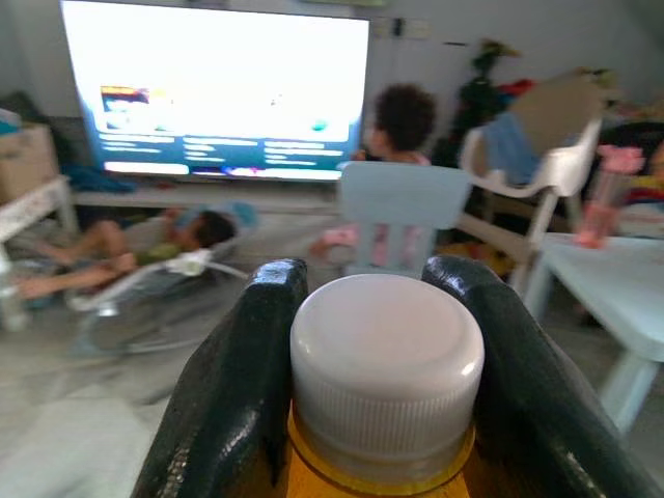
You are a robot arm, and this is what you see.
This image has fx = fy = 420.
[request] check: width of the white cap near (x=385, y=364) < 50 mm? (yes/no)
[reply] yes
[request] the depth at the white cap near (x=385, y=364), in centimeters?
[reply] 5.9 cm
